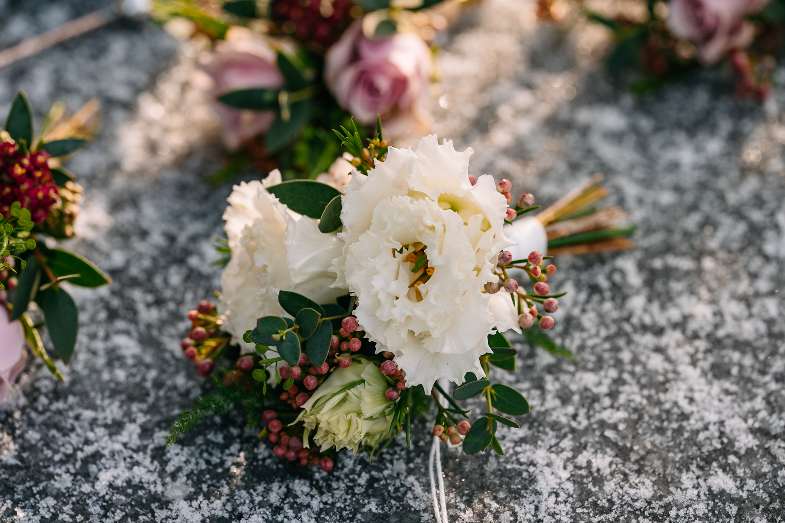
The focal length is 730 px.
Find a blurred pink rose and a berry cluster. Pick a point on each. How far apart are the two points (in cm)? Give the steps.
Blurred pink rose: at (240, 74), depth ≈ 26.4 cm
Berry cluster: at (205, 338), depth ≈ 21.4 cm
Difference in the image plane ≈ 9.1 cm
Depth difference = 26.4 - 21.4 = 5.0 cm
Straight-line distance = sqrt(difference in the image plane^2 + depth difference^2) = sqrt(9.1^2 + 5.0^2) = 10.4 cm
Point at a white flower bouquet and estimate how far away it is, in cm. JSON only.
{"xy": [381, 301], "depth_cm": 17.7}
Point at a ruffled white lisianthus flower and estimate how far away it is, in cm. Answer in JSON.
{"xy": [450, 250], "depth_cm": 17.5}
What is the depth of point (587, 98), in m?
0.31
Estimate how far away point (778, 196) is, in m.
0.28
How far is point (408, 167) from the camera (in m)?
0.18
